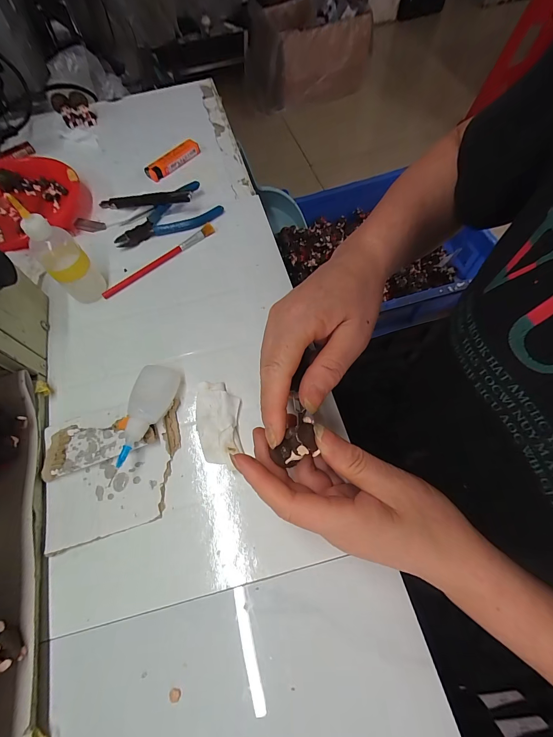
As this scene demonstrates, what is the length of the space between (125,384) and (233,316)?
12.4 centimetres

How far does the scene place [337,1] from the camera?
1392mm

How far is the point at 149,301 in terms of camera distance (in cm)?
33.4

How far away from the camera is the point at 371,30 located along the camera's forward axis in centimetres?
151.8

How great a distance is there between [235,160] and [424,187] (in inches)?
10.68

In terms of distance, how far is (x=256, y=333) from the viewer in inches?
12.44

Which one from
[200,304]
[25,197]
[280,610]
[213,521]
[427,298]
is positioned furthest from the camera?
[427,298]

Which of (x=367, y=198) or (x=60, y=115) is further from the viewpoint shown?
(x=367, y=198)

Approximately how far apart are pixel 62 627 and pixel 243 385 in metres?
0.22

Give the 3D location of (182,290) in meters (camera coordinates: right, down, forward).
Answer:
(-0.102, -0.081, 0.340)

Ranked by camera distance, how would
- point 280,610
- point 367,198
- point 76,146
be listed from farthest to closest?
point 367,198 > point 76,146 > point 280,610

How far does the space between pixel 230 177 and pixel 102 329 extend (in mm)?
263

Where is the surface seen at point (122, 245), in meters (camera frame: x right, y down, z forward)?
(-0.177, -0.138, 0.363)

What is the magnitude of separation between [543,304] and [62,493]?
348 millimetres

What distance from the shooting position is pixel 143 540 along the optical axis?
0.23 metres

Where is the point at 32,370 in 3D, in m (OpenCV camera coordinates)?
(-0.221, 0.003, 0.279)

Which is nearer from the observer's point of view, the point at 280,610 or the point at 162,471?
the point at 280,610

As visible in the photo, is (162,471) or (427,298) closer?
(162,471)

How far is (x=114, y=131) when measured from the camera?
18.50 inches

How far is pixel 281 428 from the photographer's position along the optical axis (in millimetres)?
194

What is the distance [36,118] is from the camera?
1.626 ft

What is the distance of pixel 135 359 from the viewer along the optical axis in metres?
0.30

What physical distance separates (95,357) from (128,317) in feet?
0.17
